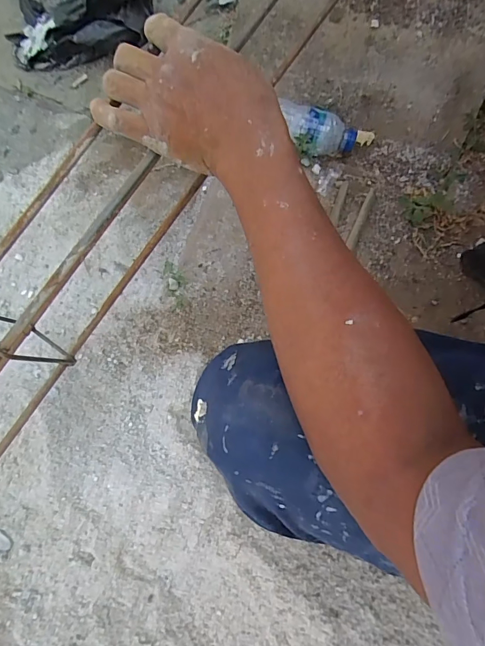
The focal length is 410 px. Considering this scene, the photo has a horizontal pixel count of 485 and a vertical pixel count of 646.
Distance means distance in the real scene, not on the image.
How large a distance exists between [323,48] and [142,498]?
2.239ft

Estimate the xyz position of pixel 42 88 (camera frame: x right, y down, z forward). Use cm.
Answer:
(-33.1, -38.8, 65.2)

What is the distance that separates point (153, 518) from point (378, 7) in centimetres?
77.0

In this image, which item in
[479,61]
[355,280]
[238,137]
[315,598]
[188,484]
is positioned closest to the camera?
[355,280]

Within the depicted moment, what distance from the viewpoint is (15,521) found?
1.686 feet

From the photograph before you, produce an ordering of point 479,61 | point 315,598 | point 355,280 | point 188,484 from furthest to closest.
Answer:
point 479,61 > point 188,484 > point 315,598 > point 355,280

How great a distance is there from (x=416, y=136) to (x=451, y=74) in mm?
89

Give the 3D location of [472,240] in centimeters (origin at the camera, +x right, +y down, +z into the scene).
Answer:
(34.0, -12.2, 61.6)

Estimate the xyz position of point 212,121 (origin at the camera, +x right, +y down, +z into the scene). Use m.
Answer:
(-0.020, -0.134, 0.268)

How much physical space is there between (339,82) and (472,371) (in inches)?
19.88

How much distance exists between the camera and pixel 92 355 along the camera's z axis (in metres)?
0.576

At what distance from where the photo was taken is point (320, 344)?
225mm

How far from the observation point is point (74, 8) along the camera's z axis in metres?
0.602

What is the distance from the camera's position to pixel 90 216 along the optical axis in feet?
2.028

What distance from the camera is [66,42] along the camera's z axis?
626 millimetres

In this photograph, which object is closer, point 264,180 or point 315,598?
point 264,180

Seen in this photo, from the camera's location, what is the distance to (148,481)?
1.643 ft

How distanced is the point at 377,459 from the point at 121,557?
43.9cm

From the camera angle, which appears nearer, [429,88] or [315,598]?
[315,598]

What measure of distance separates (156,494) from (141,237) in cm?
36.3

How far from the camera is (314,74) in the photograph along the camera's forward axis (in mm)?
624

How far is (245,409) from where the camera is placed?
0.269m

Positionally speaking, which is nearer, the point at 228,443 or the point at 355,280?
the point at 355,280
